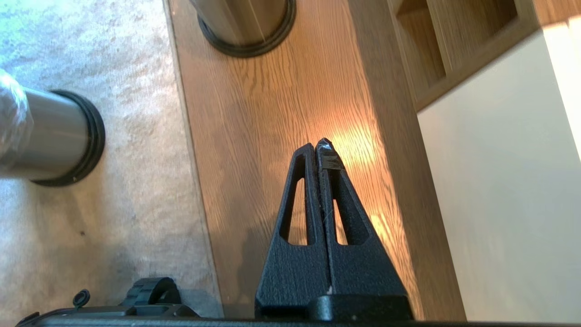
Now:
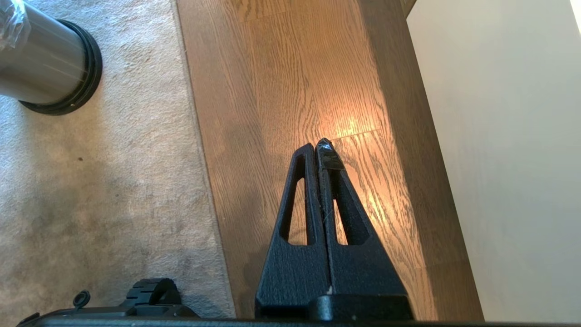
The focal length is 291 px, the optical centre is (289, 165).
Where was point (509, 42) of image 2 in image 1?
[529, 213]
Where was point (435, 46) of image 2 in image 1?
[447, 160]
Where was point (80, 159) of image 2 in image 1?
[82, 233]
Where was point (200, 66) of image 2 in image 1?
[205, 141]
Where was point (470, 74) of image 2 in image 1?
[485, 209]
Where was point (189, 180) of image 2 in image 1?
[192, 257]
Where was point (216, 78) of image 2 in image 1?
[220, 153]
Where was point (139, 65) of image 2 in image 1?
[142, 137]
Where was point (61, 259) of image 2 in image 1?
out of view
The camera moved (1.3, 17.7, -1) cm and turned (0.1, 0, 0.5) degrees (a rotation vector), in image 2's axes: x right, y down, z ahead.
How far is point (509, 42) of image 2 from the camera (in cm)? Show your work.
Same point in image 1: (529, 213)
Lens distortion: small
With the camera's turn undone = (529, 213) rotated by (-0.1, 0, -0.5) degrees = (529, 211)
Parallax in y = 211 − 42 = 169 px
Pixels from centre = 211 − 165 = 46 px
Depth = (focal length × move down − pixels from centre × move ahead) ÷ parallax = (291 × 17.7 − 46 × (-1)) ÷ 169 = (5150.7 − (-46)) ÷ 169 = 5196.7 ÷ 169 = 30.7 cm
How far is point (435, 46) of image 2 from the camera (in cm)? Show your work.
Same point in image 1: (447, 160)
Lens distortion: small
With the camera's turn undone = (447, 160) rotated by (-0.1, 0, -0.5) degrees = (447, 159)
Parallax in y = 159 − 46 = 113 px
Pixels from centre = 159 − 165 = -6 px
Depth = (focal length × move down − pixels from centre × move ahead) ÷ parallax = (291 × 17.7 − (-6) × (-1)) ÷ 113 = (5150.7 − 6) ÷ 113 = 5144.7 ÷ 113 = 45.5 cm
